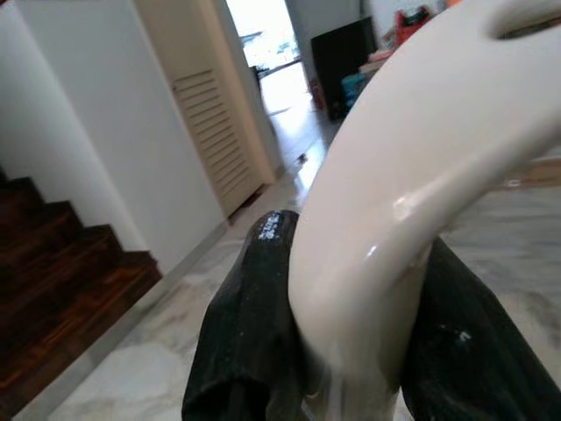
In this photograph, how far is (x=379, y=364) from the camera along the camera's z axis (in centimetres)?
6.1

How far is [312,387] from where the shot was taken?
0.067m

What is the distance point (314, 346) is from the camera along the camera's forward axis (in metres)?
0.060

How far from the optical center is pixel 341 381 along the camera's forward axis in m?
0.063

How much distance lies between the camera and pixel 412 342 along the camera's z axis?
6.1cm

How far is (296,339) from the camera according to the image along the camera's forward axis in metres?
0.062

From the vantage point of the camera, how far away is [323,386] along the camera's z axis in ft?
0.214

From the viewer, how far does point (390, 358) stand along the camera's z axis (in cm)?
6.1

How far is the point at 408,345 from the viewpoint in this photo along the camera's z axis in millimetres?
61

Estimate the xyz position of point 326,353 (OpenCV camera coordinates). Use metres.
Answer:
(0.008, 0.025, 0.060)

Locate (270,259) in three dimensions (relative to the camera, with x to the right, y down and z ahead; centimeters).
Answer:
(-0.2, 1.0, 6.6)

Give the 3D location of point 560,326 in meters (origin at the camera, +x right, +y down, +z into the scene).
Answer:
(0.706, 0.304, 0.892)
